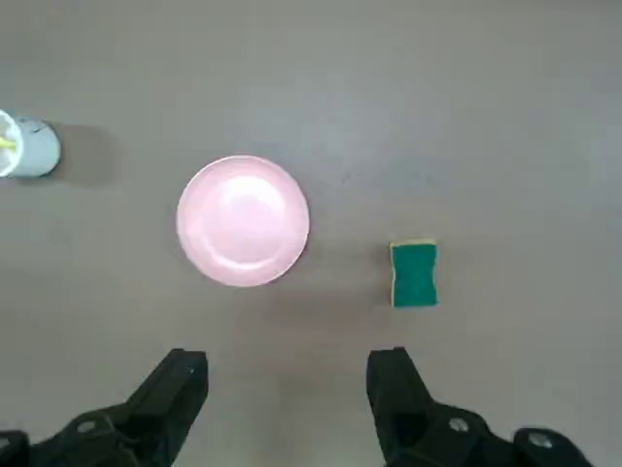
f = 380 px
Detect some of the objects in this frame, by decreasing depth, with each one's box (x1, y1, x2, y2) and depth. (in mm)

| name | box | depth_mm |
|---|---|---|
| pink plate | [177, 156, 309, 287] | 588 |
| green sponge | [390, 238, 438, 307] | 572 |
| white cup | [0, 110, 60, 177] | 543 |

